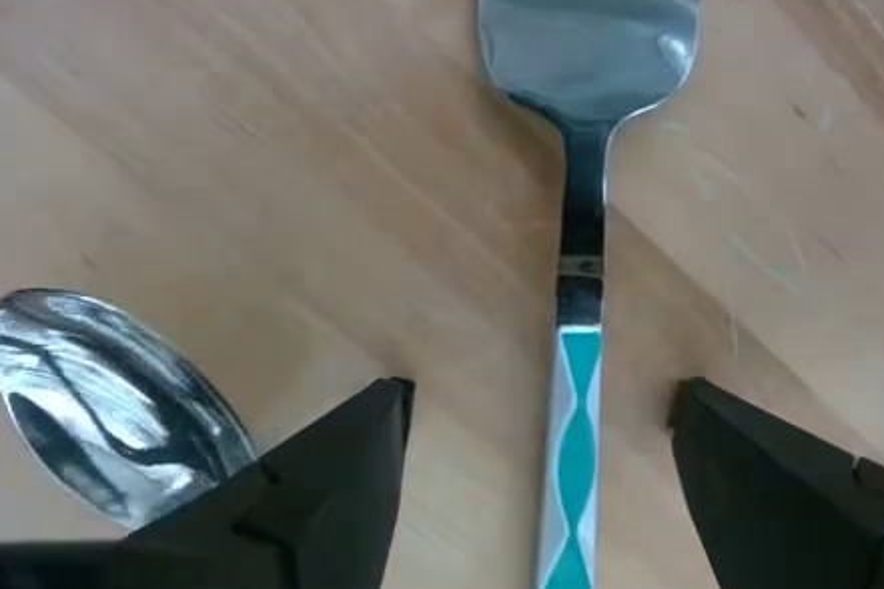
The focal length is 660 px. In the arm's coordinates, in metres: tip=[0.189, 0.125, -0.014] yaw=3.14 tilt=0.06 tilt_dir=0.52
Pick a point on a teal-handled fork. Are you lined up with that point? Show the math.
Teal-handled fork: pixel (578, 345)
Where the gripper would land: (557, 416)
Error right in the picture: about 0.002 m
Error up in the picture: about 0.015 m
Picture right, in the arm's axes = (cos(yaw), sin(yaw)) = (cos(3.14), sin(3.14)) = (-1.000, 0.002)
Picture up, in the arm's axes = (-sin(yaw), cos(yaw)) = (-0.002, -1.000)
Move = error right * picture right + error up * picture up = 0.002 * (-1.000, 0.002) + 0.015 * (-0.002, -1.000) = (-0.002, -0.015) m
Goal = tip + move = (0.189, 0.125) + (-0.002, -0.015) = (0.187, 0.110) m
Length of the move = sqrt((-0.002)^2 + (-0.015)^2) = 0.015 m
Lined up (within 0.02 m)? 0.015 < 0.02, so yes
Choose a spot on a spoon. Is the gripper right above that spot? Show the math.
Spoon: pixel (107, 395)
Where the gripper would land: (557, 416)
Error right in the picture: about -0.075 m
Error up in the picture: about 0.004 m
Picture right, in the arm's axes = (cos(yaw), sin(yaw)) = (cos(3.14), sin(3.14)) = (-1.000, 0.002)
Picture up, in the arm's axes = (-sin(yaw), cos(yaw)) = (-0.002, -1.000)
Move = error right * picture right + error up * picture up = -0.075 * (-1.000, 0.002) + 0.004 * (-0.002, -1.000) = (0.075, -0.004) m
Goal = tip + move = (0.189, 0.125) + (0.075, -0.004) = (0.264, 0.121) m
Length of the move = sqrt(0.075^2 + (-0.004)^2) = 0.075 m
Lined up (within 0.02 m)? 0.075 >= 0.02, so no
